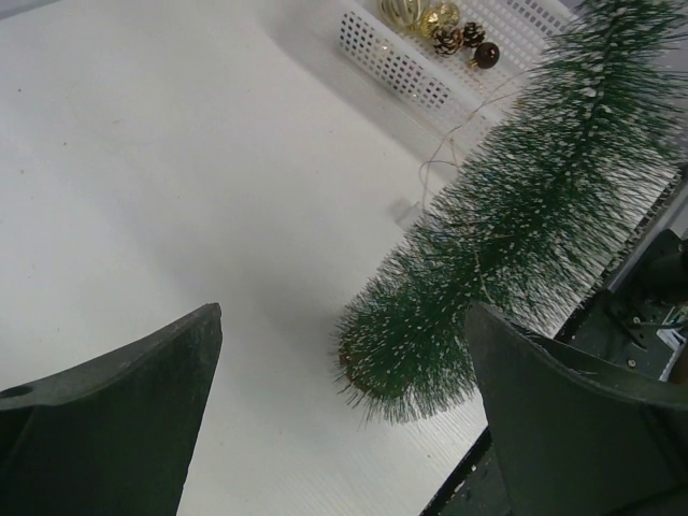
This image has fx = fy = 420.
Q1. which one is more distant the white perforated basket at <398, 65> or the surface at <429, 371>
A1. The white perforated basket at <398, 65>

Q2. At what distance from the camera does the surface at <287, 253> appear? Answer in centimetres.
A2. Around 46.8 centimetres

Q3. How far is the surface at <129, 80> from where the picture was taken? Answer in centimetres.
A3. Around 49.2 centimetres

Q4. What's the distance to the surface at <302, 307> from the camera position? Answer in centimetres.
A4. Around 45.1 centimetres

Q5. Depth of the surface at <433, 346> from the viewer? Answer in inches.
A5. Around 11.0 inches

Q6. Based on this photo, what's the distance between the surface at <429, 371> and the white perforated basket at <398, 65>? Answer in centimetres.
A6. Around 38.9 centimetres

